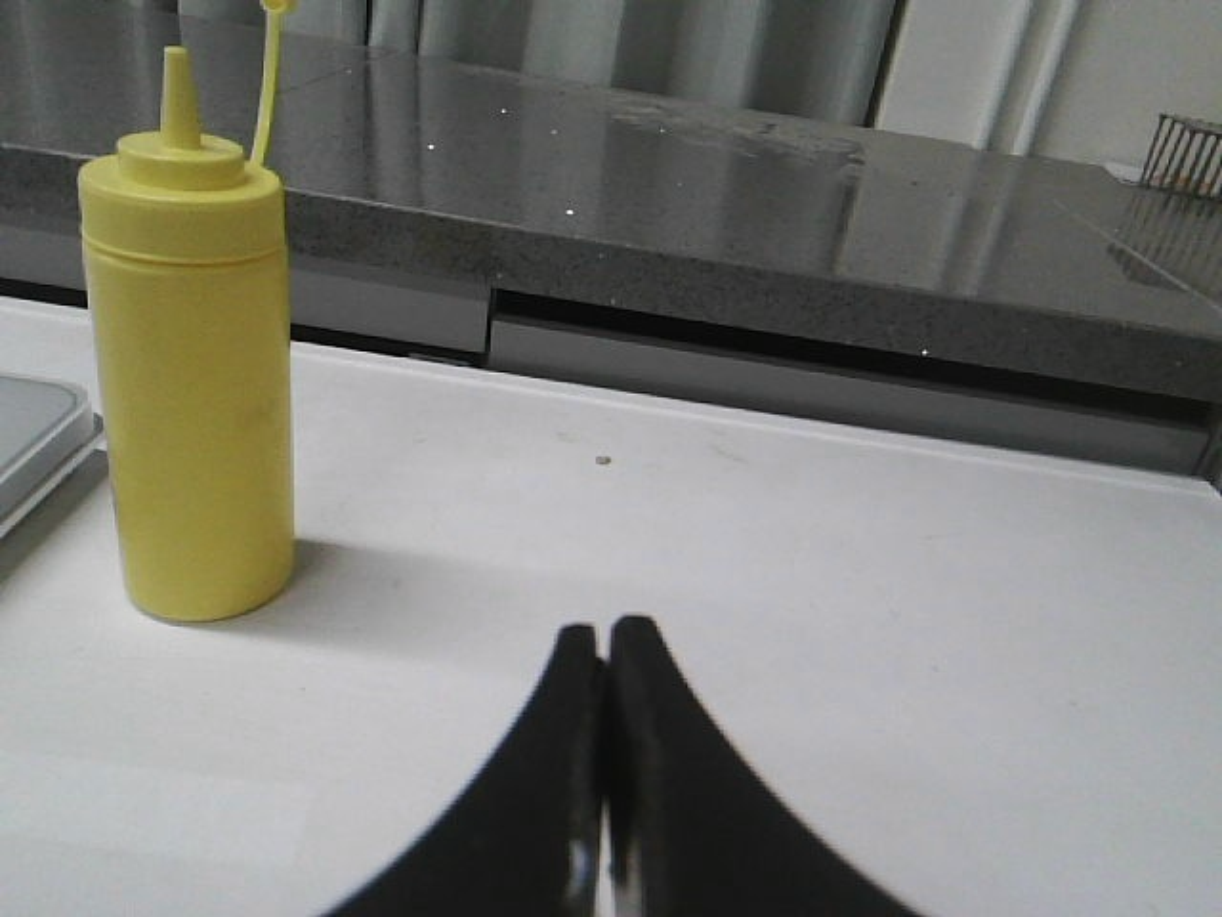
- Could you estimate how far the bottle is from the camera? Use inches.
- 11.3 in
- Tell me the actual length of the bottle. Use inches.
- 7.8 in
